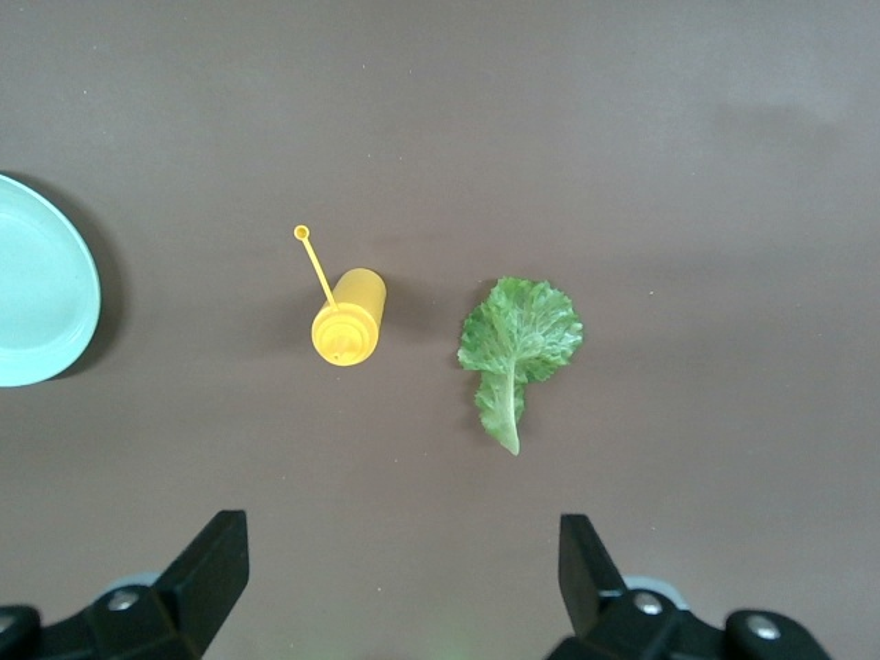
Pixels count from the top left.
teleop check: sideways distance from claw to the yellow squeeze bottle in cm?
5.4cm left, more or less.
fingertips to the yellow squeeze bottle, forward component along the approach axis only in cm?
21.1cm or so.
